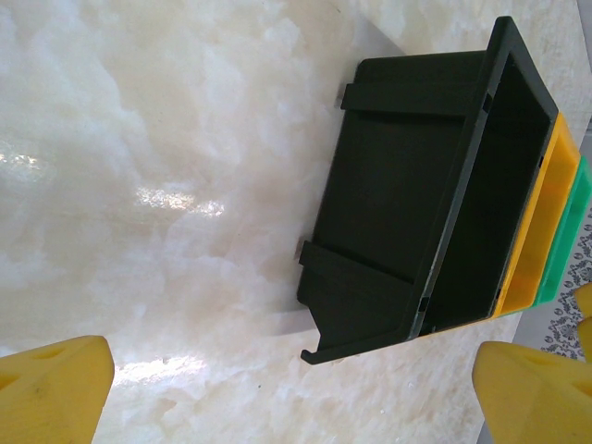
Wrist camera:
Query: Depth of pixel (344, 63) from the viewer?
Result: 7.9 in
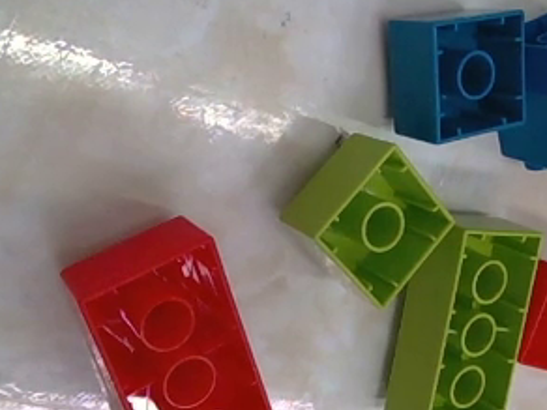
Query: Depth of pixel (199, 212) from the viewer?
Result: 7.4 in
